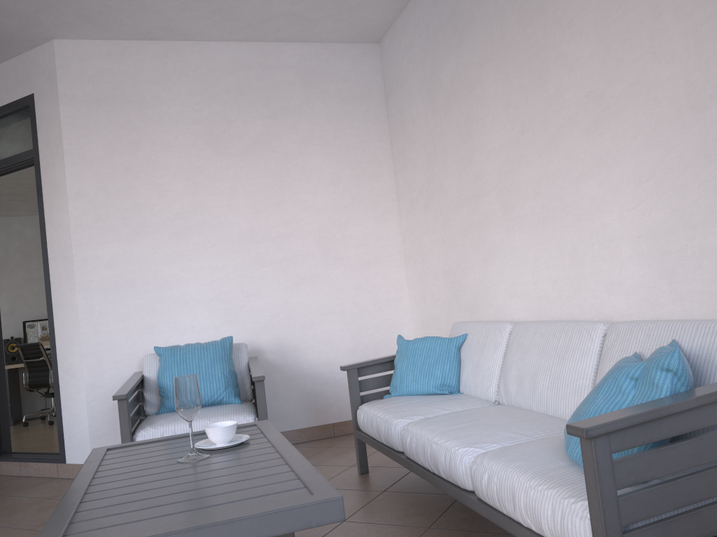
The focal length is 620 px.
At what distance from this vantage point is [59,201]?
410 cm

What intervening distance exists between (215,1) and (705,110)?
2.97 metres

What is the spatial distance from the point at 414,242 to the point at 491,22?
170cm

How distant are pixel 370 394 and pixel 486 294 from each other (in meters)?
0.86

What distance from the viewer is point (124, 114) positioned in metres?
4.21

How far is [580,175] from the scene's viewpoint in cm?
265

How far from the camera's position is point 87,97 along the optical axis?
415 cm

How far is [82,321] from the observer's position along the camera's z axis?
4.03 metres

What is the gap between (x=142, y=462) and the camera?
2.17 meters

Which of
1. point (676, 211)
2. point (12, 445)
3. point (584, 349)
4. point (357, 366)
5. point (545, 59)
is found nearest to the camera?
point (676, 211)

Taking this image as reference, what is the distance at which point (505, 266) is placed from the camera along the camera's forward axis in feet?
10.8

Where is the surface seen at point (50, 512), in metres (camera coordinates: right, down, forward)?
(-1.66, 1.32, 3.34)

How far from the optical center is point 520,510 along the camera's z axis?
5.77 feet

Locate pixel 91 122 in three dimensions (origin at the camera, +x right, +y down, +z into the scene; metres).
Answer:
(-1.78, -0.98, 4.14)

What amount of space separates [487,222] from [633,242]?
44.1 inches

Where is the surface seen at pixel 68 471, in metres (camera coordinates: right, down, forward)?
(-1.91, 1.34, 4.08)

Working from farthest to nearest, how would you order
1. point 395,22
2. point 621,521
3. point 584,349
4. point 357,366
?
point 395,22
point 357,366
point 584,349
point 621,521

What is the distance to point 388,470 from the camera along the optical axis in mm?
3405

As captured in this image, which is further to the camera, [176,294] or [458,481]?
[176,294]

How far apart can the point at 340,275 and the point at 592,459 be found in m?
3.20

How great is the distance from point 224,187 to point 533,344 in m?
2.55
